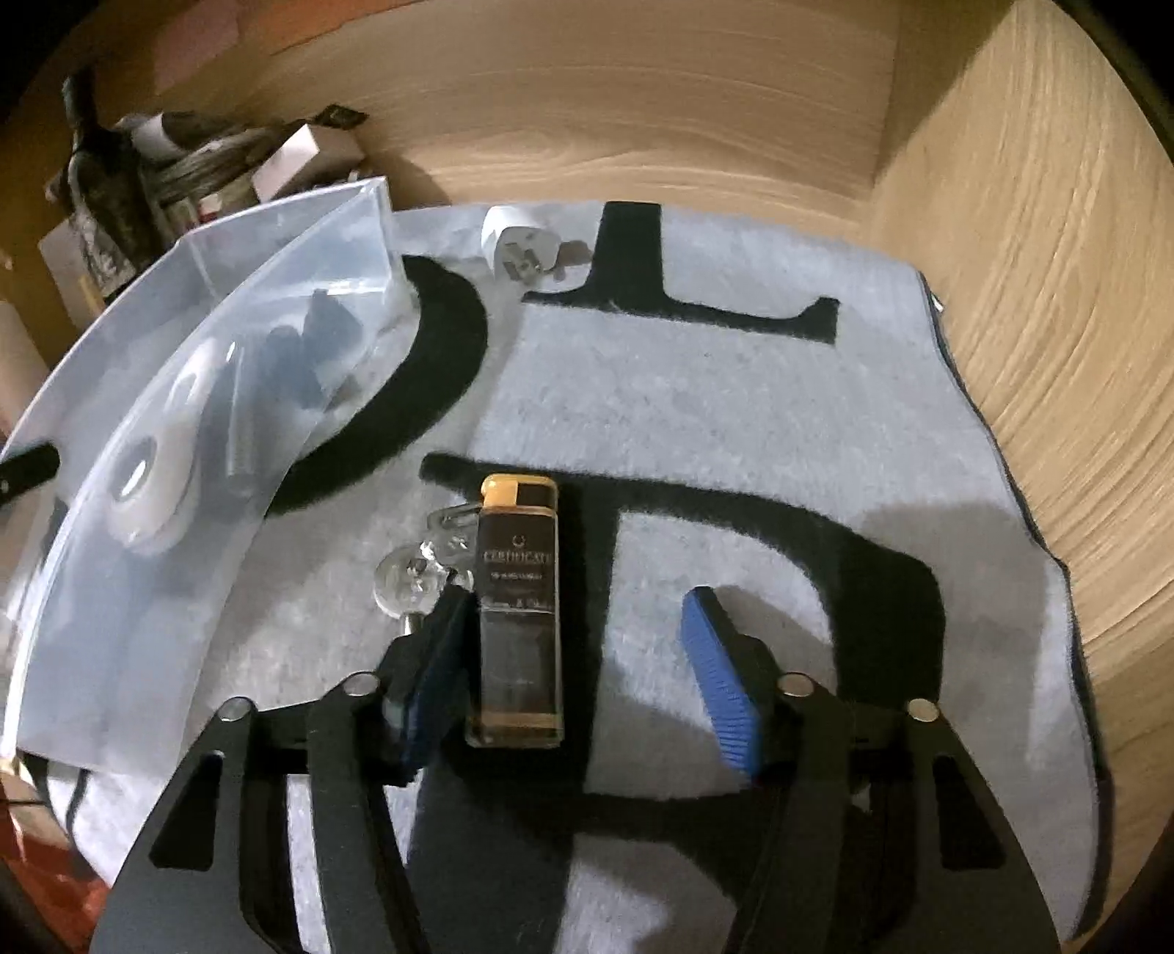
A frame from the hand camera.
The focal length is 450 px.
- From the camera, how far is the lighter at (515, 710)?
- Depth: 9.7 centimetres.
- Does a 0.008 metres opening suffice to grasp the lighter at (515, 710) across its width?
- no
